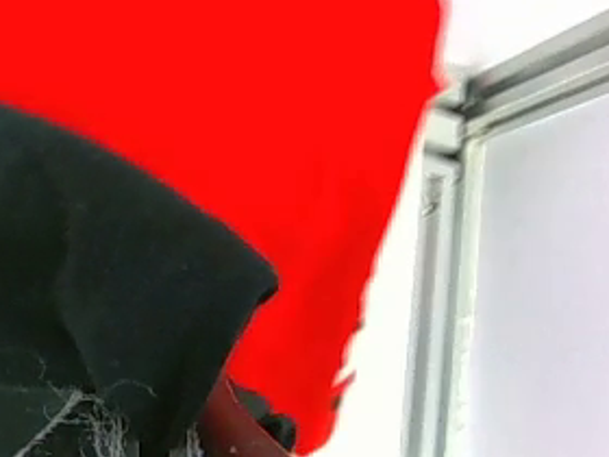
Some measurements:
<question>Checking: how far is the point at (144, 412) from the bright red t-shirt near (175, 1)?</question>
<answer>Somewhere around 0.262m.</answer>
<question>Range to the point at (407, 344)?</question>
<answer>About 0.494m.</answer>
<question>Find the distance between the point at (235, 434) and the point at (244, 366).</question>
<answer>Around 0.254m, point to point.</answer>
<question>How far away does the bright red t-shirt near (175, 1) sit from the point where this was shot?</question>
<answer>0.338m or so.</answer>
<question>please estimate depth for the point at (235, 434)</question>
<answer>Its depth is about 0.099m.</answer>
<question>Give me the depth of the point at (244, 366).</question>
<answer>Somewhere near 0.350m.</answer>
